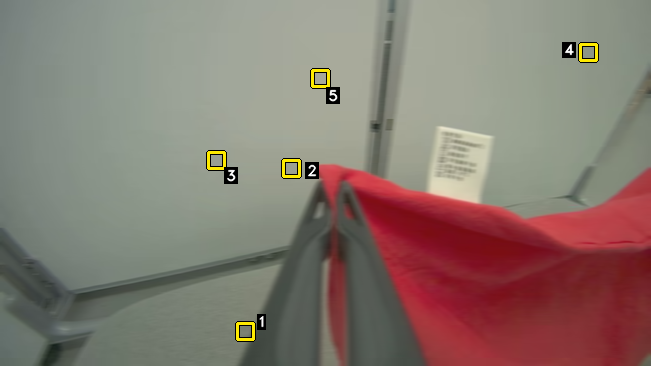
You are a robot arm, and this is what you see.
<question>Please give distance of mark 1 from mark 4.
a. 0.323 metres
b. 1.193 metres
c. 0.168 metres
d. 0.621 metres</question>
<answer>b.</answer>
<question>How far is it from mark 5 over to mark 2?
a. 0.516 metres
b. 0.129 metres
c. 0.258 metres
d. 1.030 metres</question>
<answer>c.</answer>
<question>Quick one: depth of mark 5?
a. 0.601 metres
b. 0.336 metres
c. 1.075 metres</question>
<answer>a.</answer>
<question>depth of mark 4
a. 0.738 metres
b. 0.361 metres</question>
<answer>a.</answer>
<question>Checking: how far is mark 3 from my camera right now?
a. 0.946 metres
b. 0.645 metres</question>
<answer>b.</answer>
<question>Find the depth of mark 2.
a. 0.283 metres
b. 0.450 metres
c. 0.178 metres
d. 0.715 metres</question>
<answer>d.</answer>
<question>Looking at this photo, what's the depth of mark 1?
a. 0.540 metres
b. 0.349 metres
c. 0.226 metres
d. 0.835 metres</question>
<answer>b.</answer>
